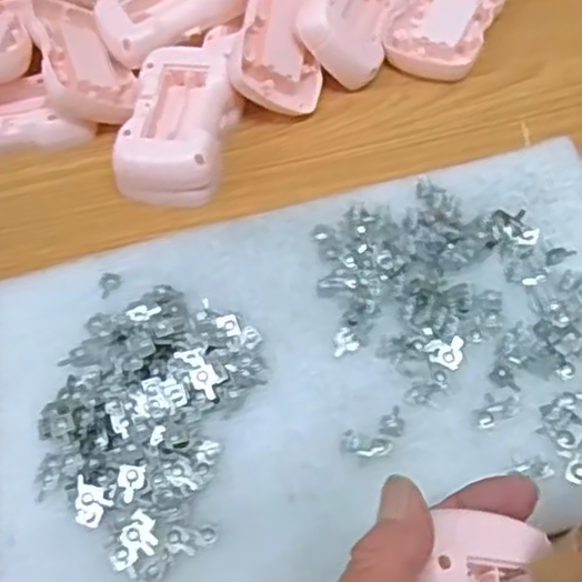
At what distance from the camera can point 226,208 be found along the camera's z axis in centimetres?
40.1

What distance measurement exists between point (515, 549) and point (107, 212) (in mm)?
269

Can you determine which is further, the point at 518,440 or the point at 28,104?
the point at 28,104

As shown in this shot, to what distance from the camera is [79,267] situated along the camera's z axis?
0.382 metres

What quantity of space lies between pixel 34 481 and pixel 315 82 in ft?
0.843

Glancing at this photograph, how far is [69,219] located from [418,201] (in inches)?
7.21

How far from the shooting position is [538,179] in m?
0.390

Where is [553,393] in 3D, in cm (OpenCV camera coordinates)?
(11.3, 4.4, 32.7)

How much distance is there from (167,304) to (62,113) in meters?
0.135

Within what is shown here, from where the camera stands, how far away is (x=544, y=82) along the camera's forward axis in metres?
0.438

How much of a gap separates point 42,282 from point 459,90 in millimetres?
251

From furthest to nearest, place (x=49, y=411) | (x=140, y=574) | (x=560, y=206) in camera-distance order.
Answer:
(x=560, y=206)
(x=49, y=411)
(x=140, y=574)

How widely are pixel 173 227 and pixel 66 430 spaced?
118 millimetres

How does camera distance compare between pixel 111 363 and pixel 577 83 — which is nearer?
pixel 111 363

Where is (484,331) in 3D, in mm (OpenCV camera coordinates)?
(87, 18, 344)

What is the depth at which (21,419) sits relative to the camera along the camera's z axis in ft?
1.111

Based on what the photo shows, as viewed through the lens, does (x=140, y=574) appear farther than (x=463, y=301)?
No

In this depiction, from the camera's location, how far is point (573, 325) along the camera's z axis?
0.343m

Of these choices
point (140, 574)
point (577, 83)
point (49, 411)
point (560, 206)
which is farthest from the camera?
point (577, 83)

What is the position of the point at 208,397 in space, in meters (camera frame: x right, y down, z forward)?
(-0.036, 0.046, 0.335)

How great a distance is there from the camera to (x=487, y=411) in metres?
0.325

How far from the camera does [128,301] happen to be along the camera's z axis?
0.372 metres

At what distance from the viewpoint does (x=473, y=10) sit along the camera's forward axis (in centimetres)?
46.6
